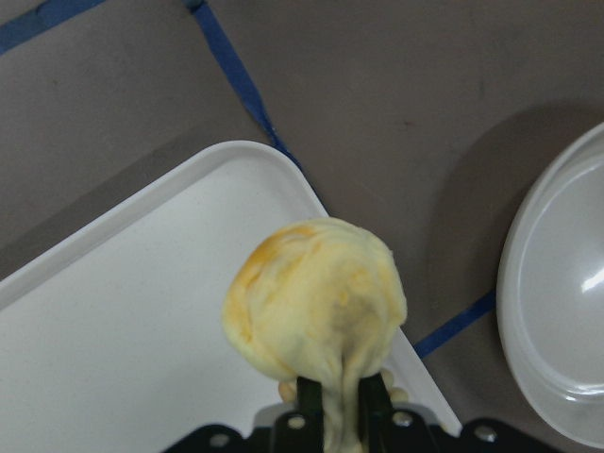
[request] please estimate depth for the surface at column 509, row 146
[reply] Around 24.6 centimeters
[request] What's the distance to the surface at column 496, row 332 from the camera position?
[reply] Around 25.7 centimeters
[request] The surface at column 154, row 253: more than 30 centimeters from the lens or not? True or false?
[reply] False
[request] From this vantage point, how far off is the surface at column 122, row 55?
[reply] Around 19.8 centimeters
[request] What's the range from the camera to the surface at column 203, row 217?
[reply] Around 21.2 centimeters
